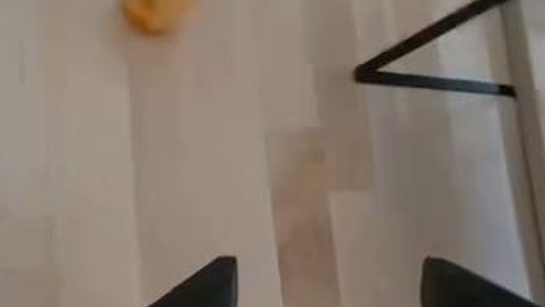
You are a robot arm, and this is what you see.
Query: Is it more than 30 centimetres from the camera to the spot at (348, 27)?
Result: Yes.
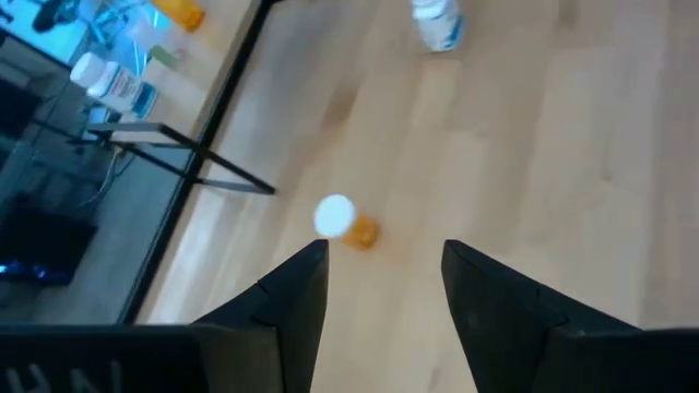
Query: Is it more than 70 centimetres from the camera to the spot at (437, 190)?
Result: No.
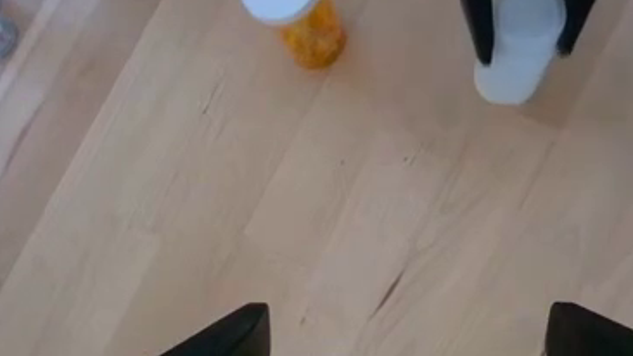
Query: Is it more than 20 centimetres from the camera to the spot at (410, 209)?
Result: Yes.
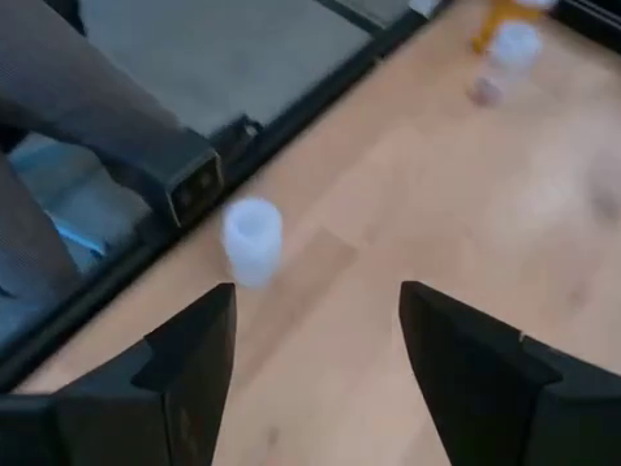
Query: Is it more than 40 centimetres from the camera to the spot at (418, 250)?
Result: No.
